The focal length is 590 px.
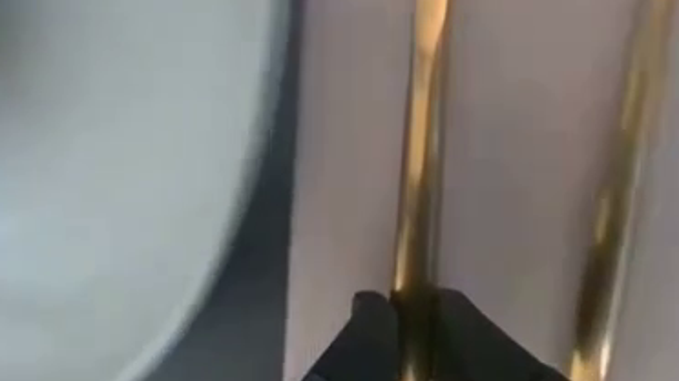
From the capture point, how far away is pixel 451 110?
0.11 m

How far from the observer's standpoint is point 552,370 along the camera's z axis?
0.07m

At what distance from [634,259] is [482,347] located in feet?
0.13

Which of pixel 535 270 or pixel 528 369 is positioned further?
pixel 535 270

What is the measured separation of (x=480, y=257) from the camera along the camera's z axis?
11.0 cm

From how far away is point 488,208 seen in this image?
0.11m

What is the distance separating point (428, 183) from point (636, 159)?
1.40 inches

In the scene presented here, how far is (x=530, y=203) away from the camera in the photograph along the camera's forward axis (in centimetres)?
10.5

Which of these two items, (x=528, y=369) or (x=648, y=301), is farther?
(x=648, y=301)

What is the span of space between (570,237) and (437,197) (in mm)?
25

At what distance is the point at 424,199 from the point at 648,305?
0.143 ft

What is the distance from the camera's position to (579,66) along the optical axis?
3.86 inches

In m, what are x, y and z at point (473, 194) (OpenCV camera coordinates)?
(0.025, 0.001, 0.108)

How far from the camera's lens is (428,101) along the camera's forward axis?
0.350ft

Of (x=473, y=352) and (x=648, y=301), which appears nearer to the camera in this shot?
(x=473, y=352)

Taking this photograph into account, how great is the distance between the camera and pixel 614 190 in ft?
0.33

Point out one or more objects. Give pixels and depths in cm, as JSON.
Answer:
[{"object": "napkin", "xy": [522, 113], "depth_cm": 10.3}]

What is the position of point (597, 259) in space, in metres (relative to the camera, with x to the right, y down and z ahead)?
(0.046, 0.012, 0.103)
